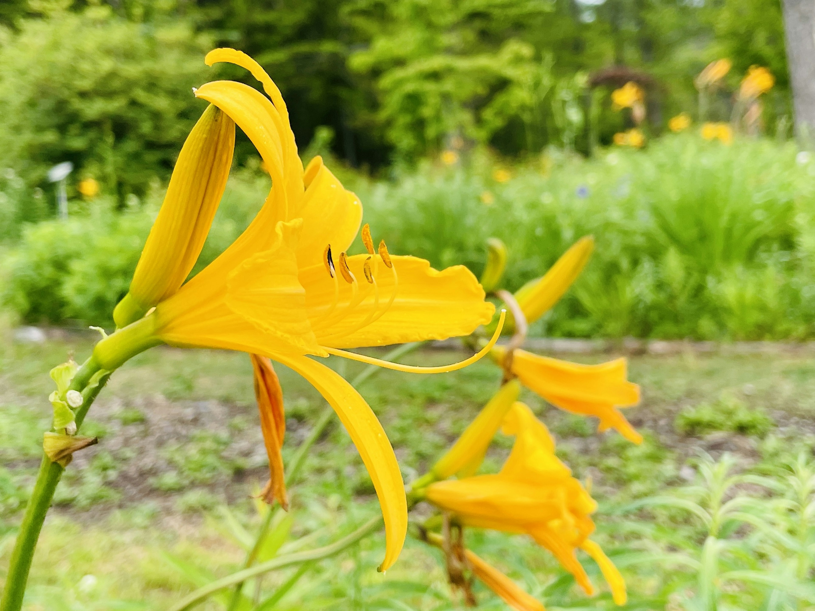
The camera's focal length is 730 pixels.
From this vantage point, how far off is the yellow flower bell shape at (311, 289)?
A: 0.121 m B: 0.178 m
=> B: 0.178 m
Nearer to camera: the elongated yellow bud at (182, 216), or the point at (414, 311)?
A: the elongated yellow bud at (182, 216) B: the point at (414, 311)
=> A: the elongated yellow bud at (182, 216)
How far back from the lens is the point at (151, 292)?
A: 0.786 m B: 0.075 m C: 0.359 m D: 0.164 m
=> D: 0.164 m
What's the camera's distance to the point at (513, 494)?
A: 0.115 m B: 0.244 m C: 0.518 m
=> B: 0.244 m
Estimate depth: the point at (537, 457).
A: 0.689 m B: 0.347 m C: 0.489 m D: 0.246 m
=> D: 0.246 m
